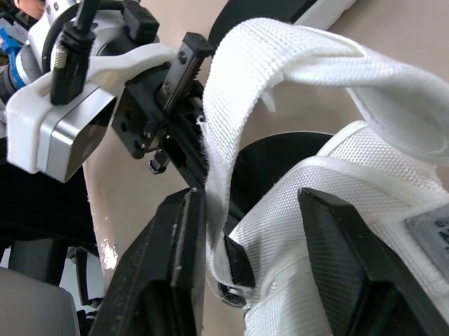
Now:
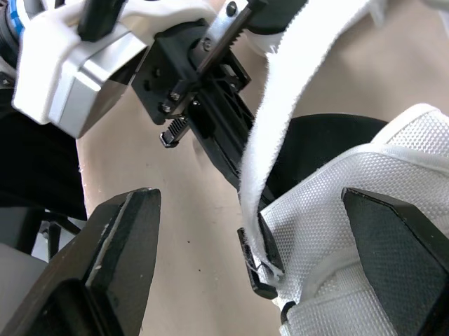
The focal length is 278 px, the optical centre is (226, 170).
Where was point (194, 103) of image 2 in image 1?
[167, 136]
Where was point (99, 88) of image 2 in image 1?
[72, 142]
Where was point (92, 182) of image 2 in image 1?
[99, 210]
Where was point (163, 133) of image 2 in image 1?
[150, 161]
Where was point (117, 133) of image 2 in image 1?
[117, 163]
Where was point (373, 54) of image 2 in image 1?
hidden
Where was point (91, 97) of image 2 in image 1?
[67, 150]
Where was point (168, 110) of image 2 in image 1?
[143, 146]
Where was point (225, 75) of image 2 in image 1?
[193, 108]
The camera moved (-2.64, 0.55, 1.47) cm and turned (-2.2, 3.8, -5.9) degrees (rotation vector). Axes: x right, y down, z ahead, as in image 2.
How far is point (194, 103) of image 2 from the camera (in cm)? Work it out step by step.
Same point in image 1: (167, 136)
Lens distortion: small
With the camera's turn undone = (167, 136) rotated by (2.2, -3.8, 5.9) degrees = (152, 117)
Parallax in x = 152 − 194 = -42 px
Pixels from centre = 152 − 226 = -74 px
Depth = (focal length × move right − pixels from centre × move ahead) / parallax = (278 × (-2.64) − (-74) × 1.47) / (-42) = (-733.92 − (-108.78)) / (-42) = -625.14 / (-42) = 14.9 cm
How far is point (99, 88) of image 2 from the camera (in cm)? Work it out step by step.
Same point in image 1: (72, 142)
Lens distortion: small
With the camera's turn undone = (72, 142) rotated by (2.2, -3.8, 5.9) degrees = (50, 112)
Parallax in x = 50 − 99 = -49 px
Pixels from centre = 50 − 226 = -176 px
Depth = (focal length × move right − pixels from centre × move ahead) / parallax = (278 × (-2.64) − (-176) × 1.47) / (-49) = (-733.92 − (-258.72)) / (-49) = -475.2 / (-49) = 9.7 cm
